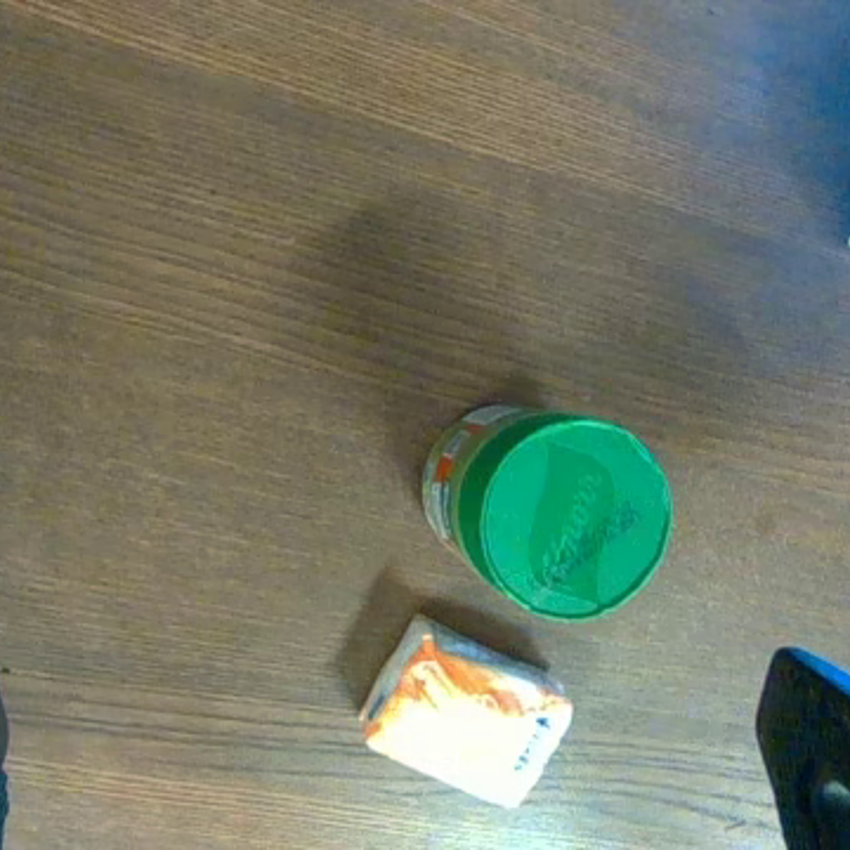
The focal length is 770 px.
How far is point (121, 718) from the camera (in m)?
0.306
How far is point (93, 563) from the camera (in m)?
0.300
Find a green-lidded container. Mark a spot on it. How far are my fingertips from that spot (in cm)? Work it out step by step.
Where the fingertips would meet: at (379, 697), depth: about 9.5 cm
Green-lidded container: at (544, 485), depth: about 24.2 cm
Ahead = object depth - fingertip depth = 24.2 - 9.5 = 14.7 cm
Right of the fingertips: about 5.0 cm
Down from the fingertips: about -1.5 cm
Total distance = sqrt(ahead^2 + right^2 + down^2) = sqrt(14.7^2 + 5.0^2 + (-1.5)^2) = 15.6 cm
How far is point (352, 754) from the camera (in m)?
0.324
